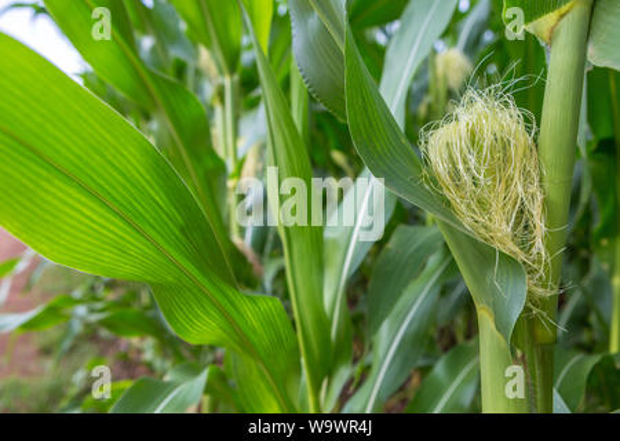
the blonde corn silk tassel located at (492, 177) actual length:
13.6 centimeters
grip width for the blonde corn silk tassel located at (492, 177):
5.9 centimeters
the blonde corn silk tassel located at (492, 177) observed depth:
36.4 centimeters
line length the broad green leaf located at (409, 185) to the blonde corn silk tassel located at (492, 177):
5.0 centimeters
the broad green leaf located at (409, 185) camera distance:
36.1 centimeters
